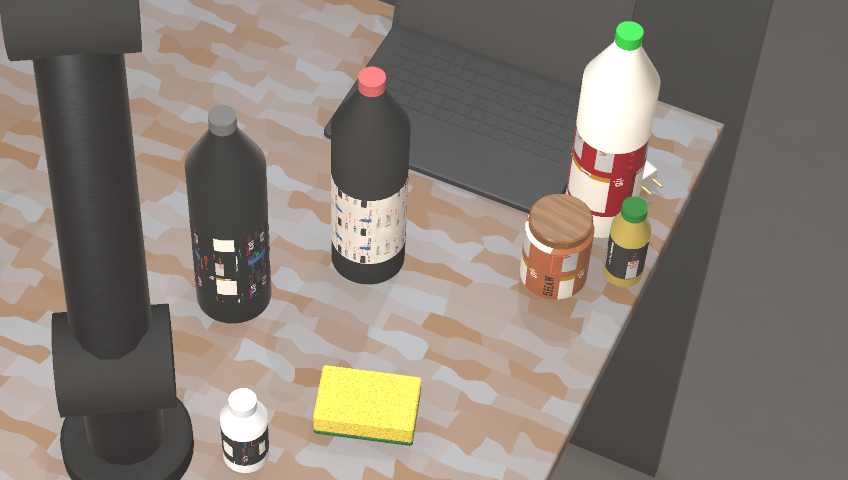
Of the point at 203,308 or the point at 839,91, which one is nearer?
the point at 203,308

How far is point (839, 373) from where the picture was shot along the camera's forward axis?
11.164 feet

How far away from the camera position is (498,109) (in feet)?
8.096

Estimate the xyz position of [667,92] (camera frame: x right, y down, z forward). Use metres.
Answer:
(0.323, -0.196, 2.582)

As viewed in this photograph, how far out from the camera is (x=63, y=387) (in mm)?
1959

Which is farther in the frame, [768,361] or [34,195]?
[768,361]

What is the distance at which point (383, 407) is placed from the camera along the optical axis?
215.6cm

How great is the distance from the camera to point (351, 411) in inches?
84.69

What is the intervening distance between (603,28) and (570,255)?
34.6cm

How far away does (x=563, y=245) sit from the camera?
87.28 inches

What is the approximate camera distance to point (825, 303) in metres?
3.497

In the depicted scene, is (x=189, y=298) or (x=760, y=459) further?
(x=760, y=459)

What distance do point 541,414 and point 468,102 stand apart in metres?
0.469

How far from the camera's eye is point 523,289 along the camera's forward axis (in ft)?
7.569

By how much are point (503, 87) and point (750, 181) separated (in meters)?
1.288

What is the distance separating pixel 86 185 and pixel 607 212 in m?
0.726

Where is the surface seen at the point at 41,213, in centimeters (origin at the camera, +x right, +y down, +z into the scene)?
(-46.2, -3.2, 235.2)
